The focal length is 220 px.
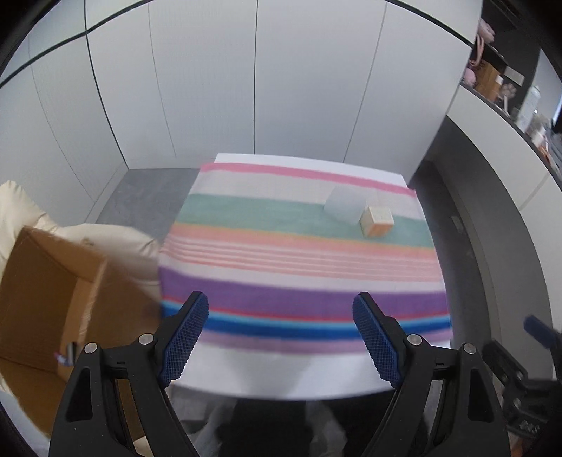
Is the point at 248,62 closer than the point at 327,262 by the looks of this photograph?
No

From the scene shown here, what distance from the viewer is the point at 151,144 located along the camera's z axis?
3.362ft

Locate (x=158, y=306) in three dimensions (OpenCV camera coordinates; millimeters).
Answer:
(-196, 113, 302)

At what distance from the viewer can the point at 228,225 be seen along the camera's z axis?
429 millimetres

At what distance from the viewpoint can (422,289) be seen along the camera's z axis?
378mm

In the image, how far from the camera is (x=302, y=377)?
28.5 centimetres

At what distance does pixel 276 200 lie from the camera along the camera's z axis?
0.475 meters

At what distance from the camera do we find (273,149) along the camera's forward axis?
104.1cm

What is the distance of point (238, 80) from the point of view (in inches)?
28.97

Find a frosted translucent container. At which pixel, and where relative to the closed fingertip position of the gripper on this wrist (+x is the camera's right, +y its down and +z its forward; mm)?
(344, 206), offset (146, -104, 329)

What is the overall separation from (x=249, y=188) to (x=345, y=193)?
0.748 feet

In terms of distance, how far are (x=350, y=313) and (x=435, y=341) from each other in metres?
0.209

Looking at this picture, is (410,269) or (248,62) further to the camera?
(248,62)

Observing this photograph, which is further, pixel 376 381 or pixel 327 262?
pixel 327 262

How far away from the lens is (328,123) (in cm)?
88.4

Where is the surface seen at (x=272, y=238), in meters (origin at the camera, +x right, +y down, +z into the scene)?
(-0.012, 0.001, 0.420)

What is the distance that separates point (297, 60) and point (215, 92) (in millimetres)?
384

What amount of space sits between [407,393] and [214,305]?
0.335 metres
